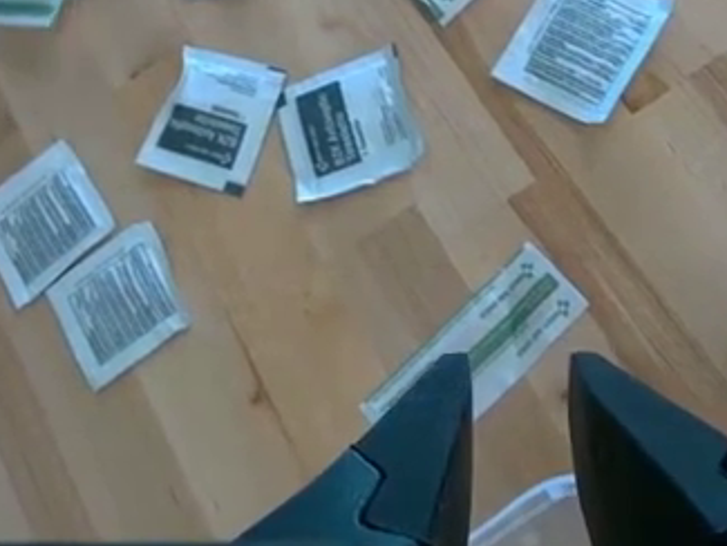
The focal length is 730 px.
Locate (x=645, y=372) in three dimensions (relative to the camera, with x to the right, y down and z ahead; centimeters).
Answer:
(9.9, 3.5, 24.6)

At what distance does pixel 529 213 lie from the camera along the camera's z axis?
0.268m

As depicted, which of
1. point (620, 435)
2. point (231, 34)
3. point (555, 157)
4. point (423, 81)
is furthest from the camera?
point (231, 34)

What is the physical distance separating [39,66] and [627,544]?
13.73 inches

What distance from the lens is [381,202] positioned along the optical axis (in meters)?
0.288

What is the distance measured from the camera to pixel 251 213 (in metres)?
0.306

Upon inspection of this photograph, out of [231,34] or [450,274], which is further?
[231,34]

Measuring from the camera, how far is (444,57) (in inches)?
11.39

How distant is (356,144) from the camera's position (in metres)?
0.295

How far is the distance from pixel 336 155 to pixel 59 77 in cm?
14.2

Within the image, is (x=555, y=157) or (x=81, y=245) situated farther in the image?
(x=81, y=245)

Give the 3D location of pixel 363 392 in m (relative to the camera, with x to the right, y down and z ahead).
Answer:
(0.001, 0.045, 0.279)

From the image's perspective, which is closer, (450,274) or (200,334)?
(450,274)

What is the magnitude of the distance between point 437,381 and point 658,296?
182 mm

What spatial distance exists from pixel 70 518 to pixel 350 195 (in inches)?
6.73

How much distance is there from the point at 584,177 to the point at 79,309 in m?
0.215

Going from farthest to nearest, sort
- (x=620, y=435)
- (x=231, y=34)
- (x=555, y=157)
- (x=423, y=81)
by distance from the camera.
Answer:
1. (x=231, y=34)
2. (x=423, y=81)
3. (x=555, y=157)
4. (x=620, y=435)

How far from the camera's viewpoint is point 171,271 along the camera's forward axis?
31.3 cm

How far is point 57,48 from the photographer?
351 mm

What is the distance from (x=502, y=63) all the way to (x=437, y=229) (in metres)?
0.070

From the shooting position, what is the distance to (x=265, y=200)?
0.305m

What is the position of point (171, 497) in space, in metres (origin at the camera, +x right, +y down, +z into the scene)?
(-0.073, 0.088, 0.297)

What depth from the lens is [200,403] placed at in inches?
11.79
